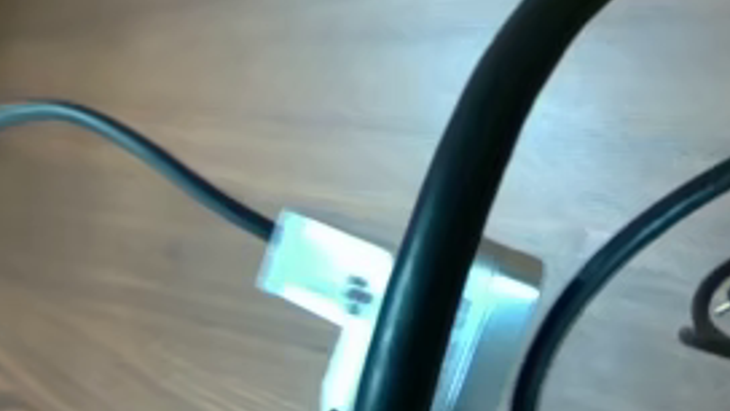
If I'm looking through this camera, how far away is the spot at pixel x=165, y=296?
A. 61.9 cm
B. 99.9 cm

A.

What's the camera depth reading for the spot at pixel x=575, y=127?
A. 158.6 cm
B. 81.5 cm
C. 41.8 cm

C.

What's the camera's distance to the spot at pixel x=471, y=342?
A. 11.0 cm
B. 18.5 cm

B.

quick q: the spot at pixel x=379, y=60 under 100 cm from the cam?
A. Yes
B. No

A.

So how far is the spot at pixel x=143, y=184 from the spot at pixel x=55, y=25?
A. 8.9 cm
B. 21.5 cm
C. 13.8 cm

B.

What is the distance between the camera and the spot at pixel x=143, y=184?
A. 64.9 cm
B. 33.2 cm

A.

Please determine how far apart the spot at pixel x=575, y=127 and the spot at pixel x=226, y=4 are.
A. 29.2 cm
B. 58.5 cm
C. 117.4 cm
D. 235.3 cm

A.

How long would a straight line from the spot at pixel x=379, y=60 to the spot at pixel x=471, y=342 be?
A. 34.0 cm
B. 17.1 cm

A.

